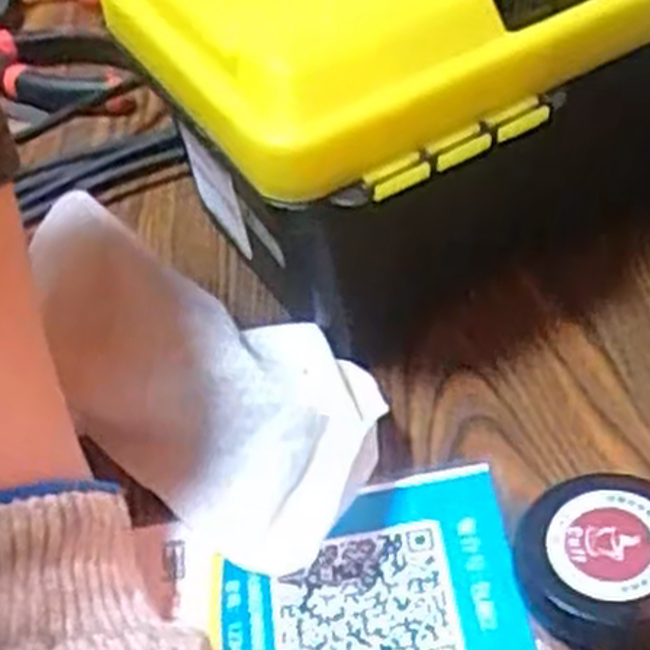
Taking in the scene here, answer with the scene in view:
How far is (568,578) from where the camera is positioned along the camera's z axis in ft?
1.01

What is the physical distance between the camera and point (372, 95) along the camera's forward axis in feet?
1.03

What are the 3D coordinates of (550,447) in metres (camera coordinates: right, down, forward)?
(0.076, 0.041, 0.361)

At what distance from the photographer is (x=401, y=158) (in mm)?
321

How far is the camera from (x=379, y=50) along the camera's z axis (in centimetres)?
31.4

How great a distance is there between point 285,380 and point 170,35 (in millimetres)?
119

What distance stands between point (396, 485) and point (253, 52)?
0.14m

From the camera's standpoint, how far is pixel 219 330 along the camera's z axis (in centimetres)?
37.9

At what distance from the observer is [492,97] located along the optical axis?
1.062ft

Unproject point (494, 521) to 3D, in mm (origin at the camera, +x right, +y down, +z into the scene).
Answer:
(54, 62, 339)

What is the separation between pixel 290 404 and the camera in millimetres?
369

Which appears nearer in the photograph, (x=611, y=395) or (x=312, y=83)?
(x=312, y=83)

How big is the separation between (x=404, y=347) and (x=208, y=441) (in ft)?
0.29

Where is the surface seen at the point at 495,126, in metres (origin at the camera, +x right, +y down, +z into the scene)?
(0.052, -0.060, 0.329)

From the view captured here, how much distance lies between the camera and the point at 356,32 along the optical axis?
1.034 ft

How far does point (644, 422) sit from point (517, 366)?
0.05 m

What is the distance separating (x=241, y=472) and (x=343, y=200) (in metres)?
0.10

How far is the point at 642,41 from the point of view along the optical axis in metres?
0.35

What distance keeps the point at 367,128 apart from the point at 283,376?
0.334 ft
